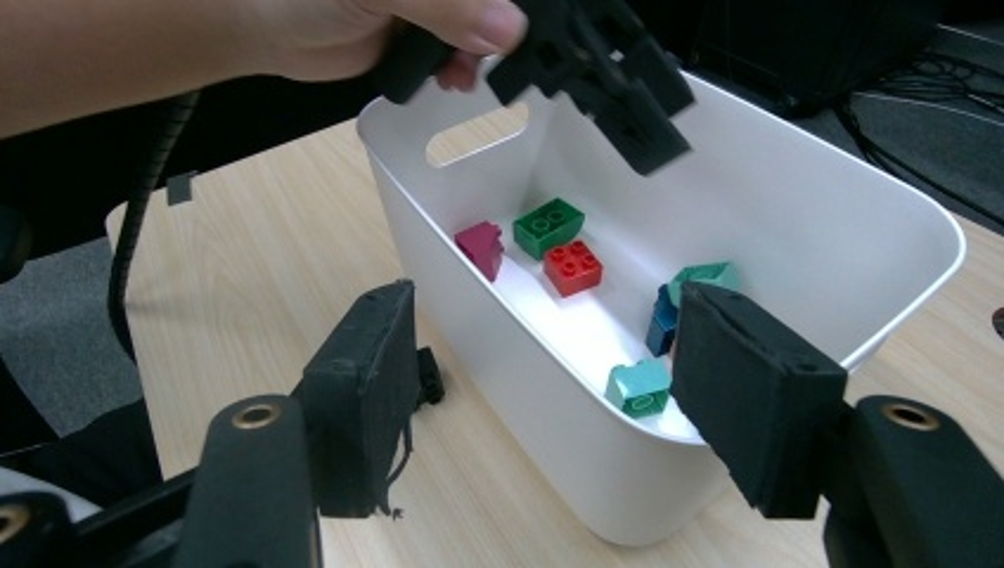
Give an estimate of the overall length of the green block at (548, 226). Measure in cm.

Looks like 5.4 centimeters.

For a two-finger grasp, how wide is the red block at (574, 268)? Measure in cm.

My estimate is 3.6 centimeters.

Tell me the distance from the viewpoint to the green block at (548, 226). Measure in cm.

It's 39.6 centimeters away.

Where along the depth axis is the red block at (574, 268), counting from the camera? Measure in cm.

It's roughly 36.5 centimeters from the lens.

